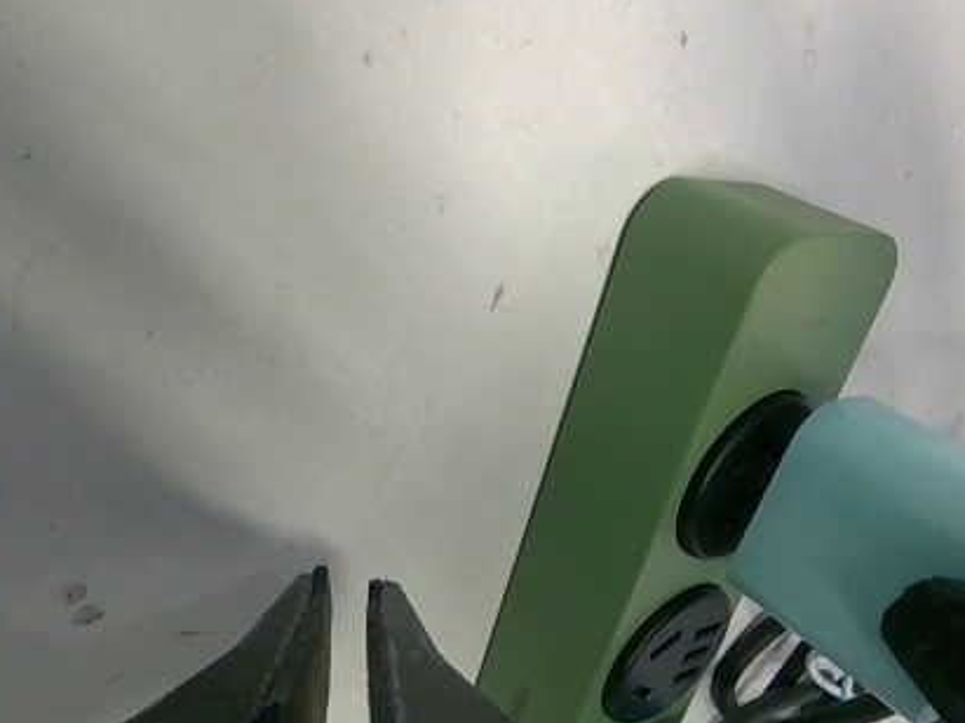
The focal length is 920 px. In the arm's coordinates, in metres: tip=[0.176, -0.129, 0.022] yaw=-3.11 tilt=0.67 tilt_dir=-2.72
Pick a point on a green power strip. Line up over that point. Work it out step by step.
Green power strip: pixel (745, 292)
Where the gripper would land: (297, 545)
Gap right in the picture: about 0.069 m
Gap up in the picture: about 0.040 m
Picture right, in the arm's axes = (cos(yaw), sin(yaw)) = (cos(-3.11), sin(-3.11)) = (-1.000, -0.032)
Picture up, in the arm's axes = (-sin(yaw), cos(yaw)) = (0.032, -1.000)
Move = gap right * picture right + gap up * picture up = 0.069 * (-1.000, -0.032) + 0.040 * (0.032, -1.000) = (-0.068, -0.042) m
Goal = tip + move = (0.176, -0.129) + (-0.068, -0.042) = (0.108, -0.171) m
Length of the move = sqrt((-0.068)^2 + (-0.042)^2) = 0.080 m
Already lined up (within 0.02 m)? 0.080 >= 0.02, so no
